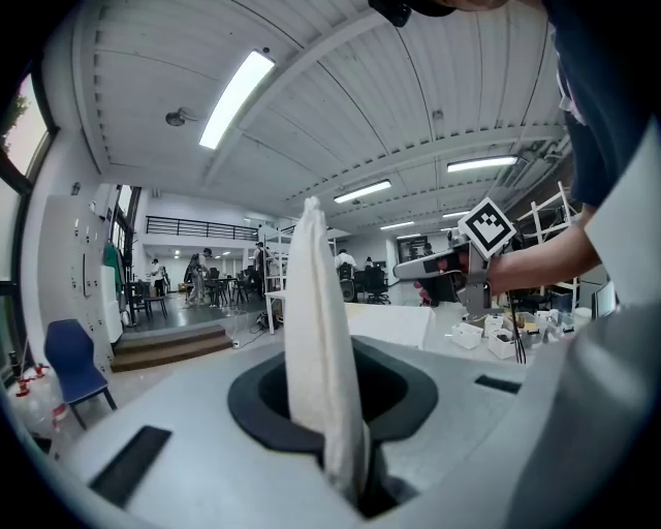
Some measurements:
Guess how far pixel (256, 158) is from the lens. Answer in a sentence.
In camera coordinates, pixel (256, 158) has a depth of 79.8 inches.
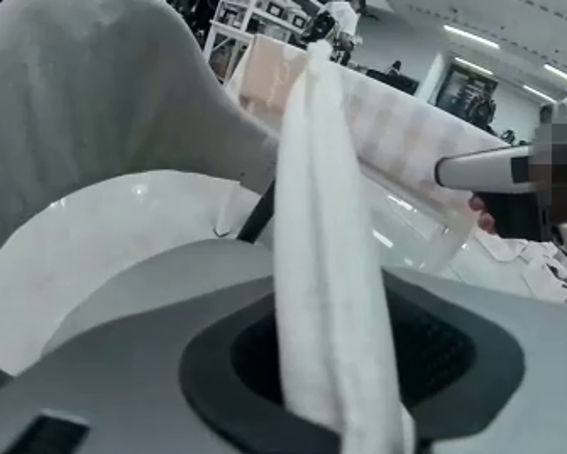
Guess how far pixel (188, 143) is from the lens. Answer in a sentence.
In camera coordinates, pixel (188, 143) has a depth of 15.8 inches.
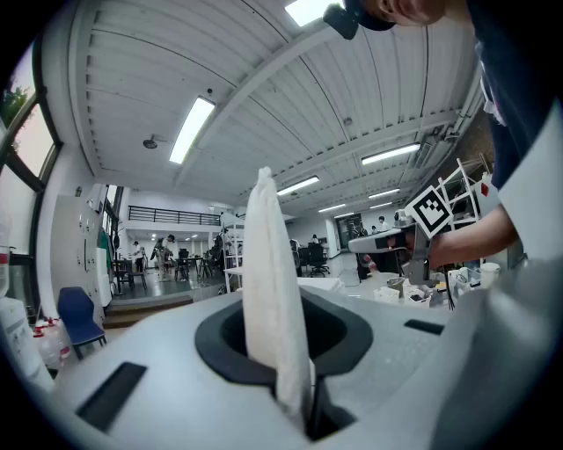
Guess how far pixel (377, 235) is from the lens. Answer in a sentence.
In camera coordinates, pixel (377, 235) has a depth of 8.6 inches.
